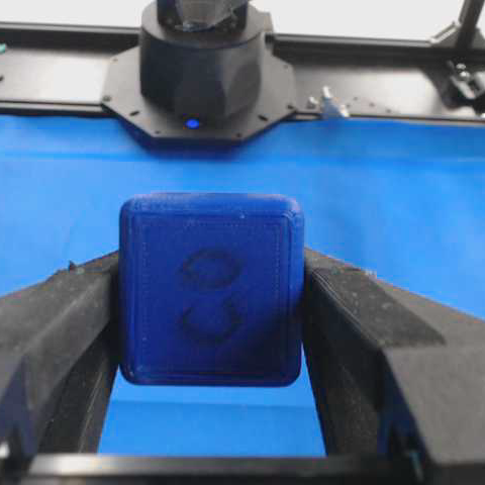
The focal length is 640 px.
[INFO] the block seen at <210, 304> range from camera (inches): 5
